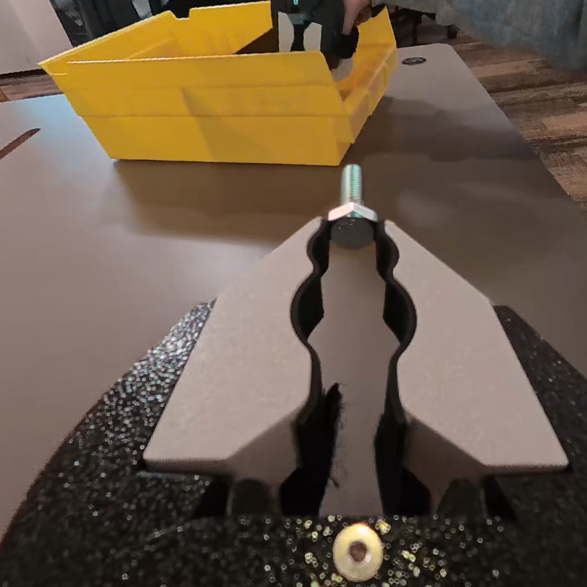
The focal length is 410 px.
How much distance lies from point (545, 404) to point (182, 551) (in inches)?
2.35

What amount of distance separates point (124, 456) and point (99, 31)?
2.321 m

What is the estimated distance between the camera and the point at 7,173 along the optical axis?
0.510m

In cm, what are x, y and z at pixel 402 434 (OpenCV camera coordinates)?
(2.0, 2.4, 7.2)

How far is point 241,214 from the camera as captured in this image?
350 millimetres

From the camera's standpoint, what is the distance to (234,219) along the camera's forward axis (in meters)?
0.346

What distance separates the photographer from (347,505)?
0.568ft

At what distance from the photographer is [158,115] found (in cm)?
39.9

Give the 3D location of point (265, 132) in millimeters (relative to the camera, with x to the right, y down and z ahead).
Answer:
(-22, -146, 369)

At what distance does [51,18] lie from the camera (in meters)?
3.958

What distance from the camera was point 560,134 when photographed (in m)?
1.556

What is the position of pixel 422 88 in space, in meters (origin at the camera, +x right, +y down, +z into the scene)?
(0.161, -0.253, 0.474)

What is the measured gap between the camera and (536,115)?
171.5cm

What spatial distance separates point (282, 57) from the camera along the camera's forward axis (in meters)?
0.305
